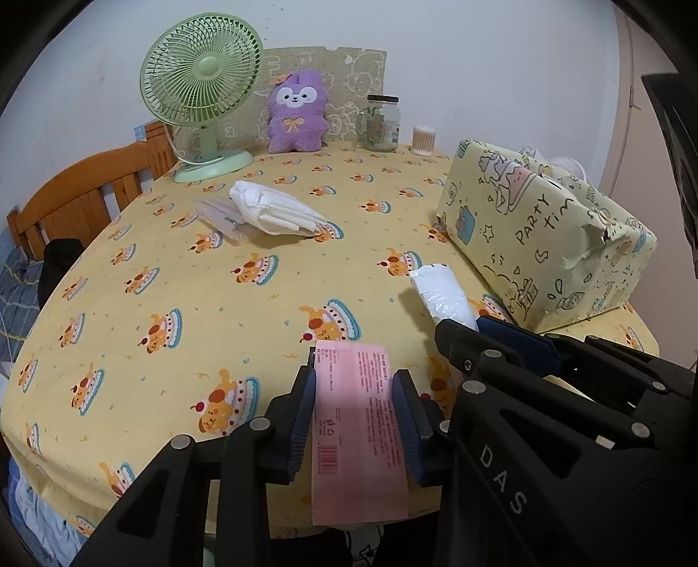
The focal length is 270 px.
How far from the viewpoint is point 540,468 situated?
0.04 metres

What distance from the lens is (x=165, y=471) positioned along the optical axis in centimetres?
5.1

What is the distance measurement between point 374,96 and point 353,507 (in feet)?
2.17

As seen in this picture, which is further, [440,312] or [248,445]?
[440,312]

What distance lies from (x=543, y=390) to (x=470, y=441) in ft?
0.10

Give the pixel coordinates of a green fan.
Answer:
(201, 92)

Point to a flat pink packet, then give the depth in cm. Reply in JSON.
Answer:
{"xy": [358, 436], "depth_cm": 10.4}

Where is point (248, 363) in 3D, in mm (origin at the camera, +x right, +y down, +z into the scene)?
(-58, 32, 140)

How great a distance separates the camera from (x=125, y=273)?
19.5 cm

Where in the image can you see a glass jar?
(382, 122)

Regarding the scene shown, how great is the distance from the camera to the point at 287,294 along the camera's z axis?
0.18 meters

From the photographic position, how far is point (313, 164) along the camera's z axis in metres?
0.43

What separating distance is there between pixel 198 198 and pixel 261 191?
0.20m

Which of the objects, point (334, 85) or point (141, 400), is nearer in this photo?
point (141, 400)

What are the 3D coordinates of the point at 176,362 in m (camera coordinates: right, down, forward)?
(-0.105, 0.035, 0.134)

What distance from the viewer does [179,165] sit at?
506 mm

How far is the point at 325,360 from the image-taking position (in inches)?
5.10

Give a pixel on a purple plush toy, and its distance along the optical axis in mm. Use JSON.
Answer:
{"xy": [297, 114], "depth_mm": 464}

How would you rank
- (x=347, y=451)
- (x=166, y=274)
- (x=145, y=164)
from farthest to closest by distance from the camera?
(x=145, y=164), (x=166, y=274), (x=347, y=451)

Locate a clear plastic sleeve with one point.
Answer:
(218, 216)

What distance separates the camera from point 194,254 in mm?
218

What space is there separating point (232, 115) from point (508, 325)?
0.73 m
